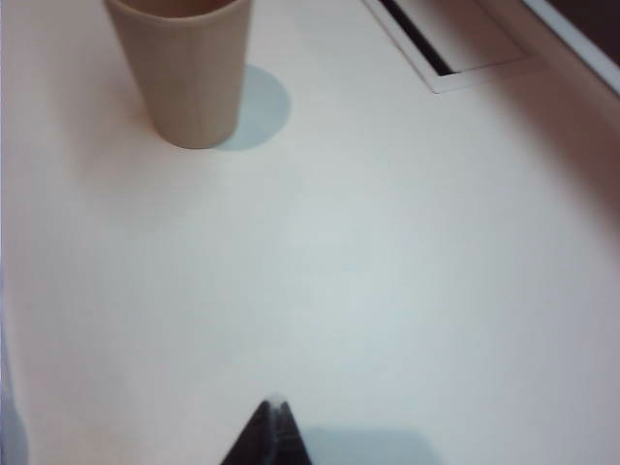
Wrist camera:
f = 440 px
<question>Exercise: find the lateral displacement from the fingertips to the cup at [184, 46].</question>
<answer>Should be 56mm to the left.</answer>
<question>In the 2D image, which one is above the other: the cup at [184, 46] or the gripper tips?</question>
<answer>The cup at [184, 46] appears above the gripper tips in the 2D image.</answer>
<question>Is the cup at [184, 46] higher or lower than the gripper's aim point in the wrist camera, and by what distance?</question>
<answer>Moving 47mm up aligns it.</answer>
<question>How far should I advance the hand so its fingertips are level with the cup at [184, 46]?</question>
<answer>Something like 160mm.</answer>
